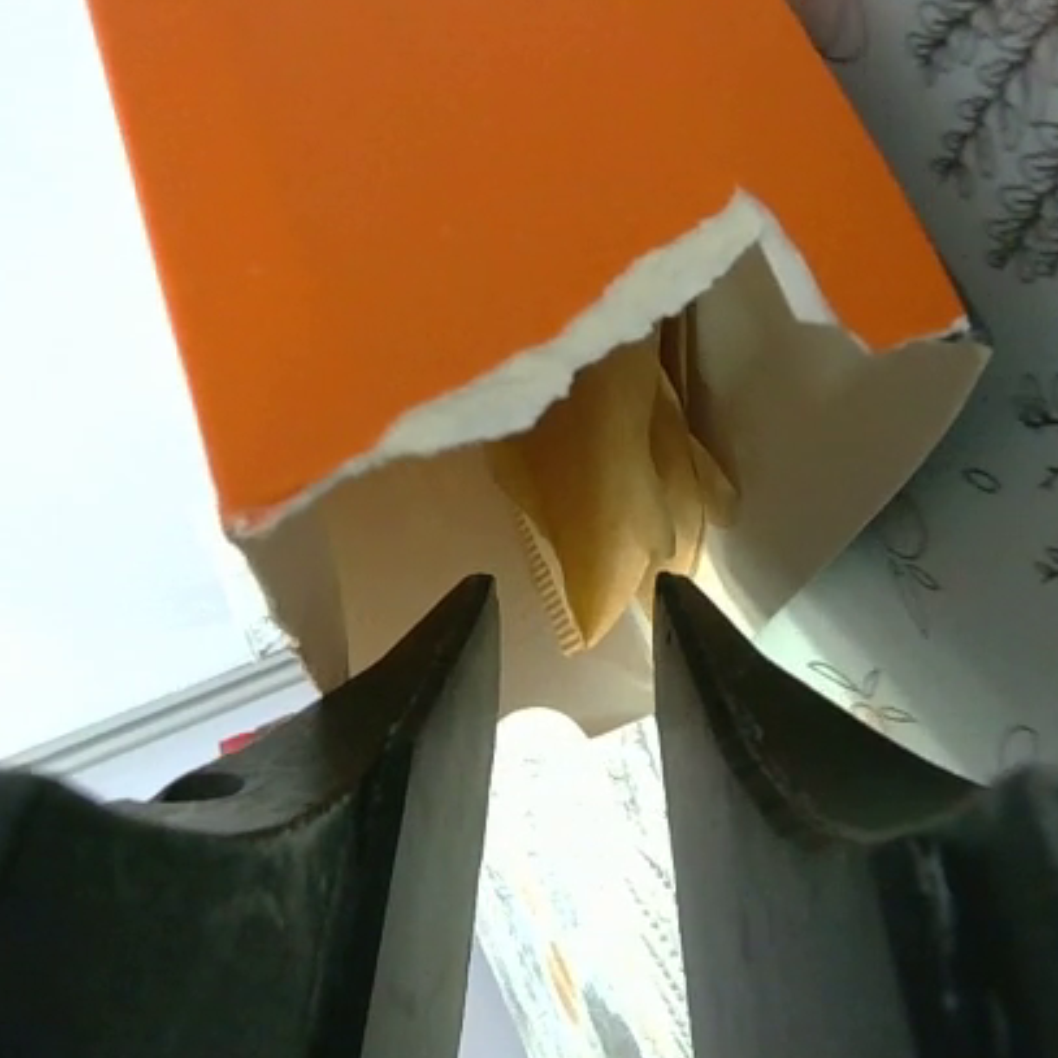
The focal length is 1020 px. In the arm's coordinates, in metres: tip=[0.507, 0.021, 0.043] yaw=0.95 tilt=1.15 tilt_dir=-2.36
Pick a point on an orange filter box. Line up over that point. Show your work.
Orange filter box: pixel (562, 300)
Where the gripper would land: (589, 599)
Gap right in the picture: about 0.029 m, ignoring height (the point only appears left of the landing spot because of the viewpoint)
Gap up in the picture: about 0.070 m
Picture right, in the arm's axes = (cos(yaw), sin(yaw)) = (cos(0.95), sin(0.95)) = (0.582, 0.813)
Picture up, in the arm's axes = (-sin(yaw), cos(yaw)) = (-0.813, 0.582)
Move = gap right * picture right + gap up * picture up = 0.029 * (0.582, 0.813) + 0.070 * (-0.813, 0.582) = (-0.040, 0.064) m
New position = tip + move = (0.507, 0.021) + (-0.040, 0.064) = (0.467, 0.085) m
Length of the move = sqrt((-0.040)^2 + 0.064^2) = 0.075 m
Already lined up (within 0.02 m)? 0.075 >= 0.02, so no
